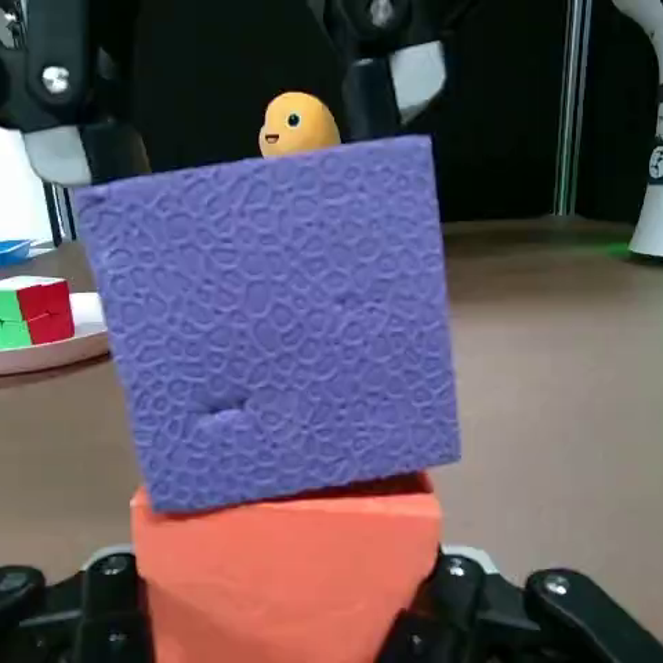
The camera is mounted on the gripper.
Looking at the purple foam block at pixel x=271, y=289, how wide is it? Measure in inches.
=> Around 2.2 inches.
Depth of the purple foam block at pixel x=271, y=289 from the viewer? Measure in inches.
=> Around 3.4 inches.
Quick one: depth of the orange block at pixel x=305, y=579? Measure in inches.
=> Around 3.9 inches.
